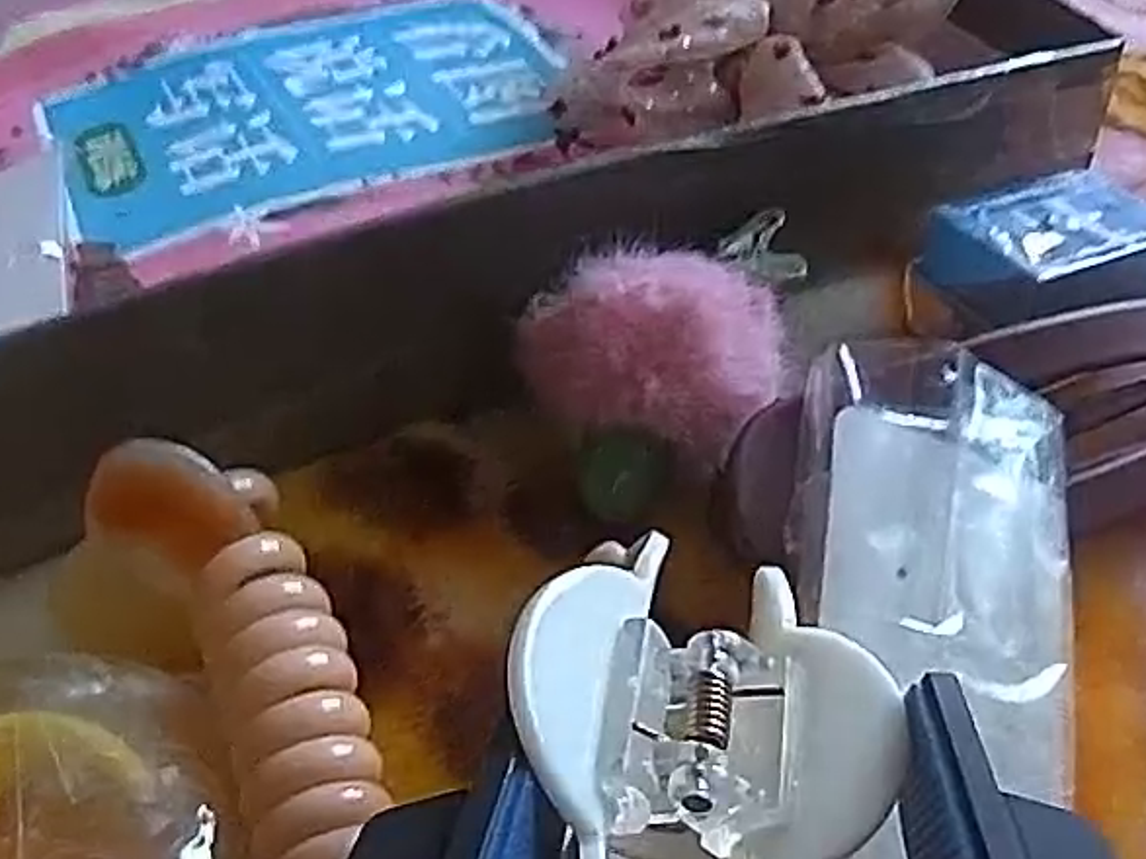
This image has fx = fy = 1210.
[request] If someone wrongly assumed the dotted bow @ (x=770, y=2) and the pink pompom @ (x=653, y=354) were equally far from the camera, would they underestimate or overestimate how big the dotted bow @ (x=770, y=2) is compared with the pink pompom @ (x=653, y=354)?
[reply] underestimate
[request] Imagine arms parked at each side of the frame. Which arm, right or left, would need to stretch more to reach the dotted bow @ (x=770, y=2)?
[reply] left
